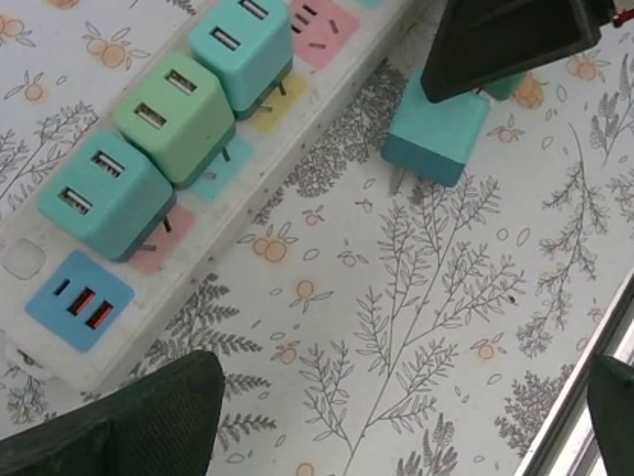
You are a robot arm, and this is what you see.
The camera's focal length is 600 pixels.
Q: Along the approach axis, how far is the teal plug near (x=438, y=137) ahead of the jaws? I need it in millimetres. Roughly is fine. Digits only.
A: 161
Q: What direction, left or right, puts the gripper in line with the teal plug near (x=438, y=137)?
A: right
